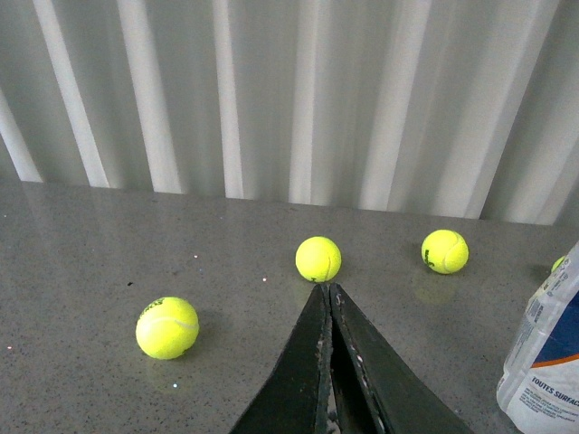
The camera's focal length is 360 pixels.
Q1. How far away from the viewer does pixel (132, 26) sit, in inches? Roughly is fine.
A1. About 23 inches

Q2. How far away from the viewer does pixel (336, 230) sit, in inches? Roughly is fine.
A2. About 27 inches

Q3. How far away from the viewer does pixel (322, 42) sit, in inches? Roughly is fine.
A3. About 23 inches

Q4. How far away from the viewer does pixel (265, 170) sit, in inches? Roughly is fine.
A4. About 29 inches

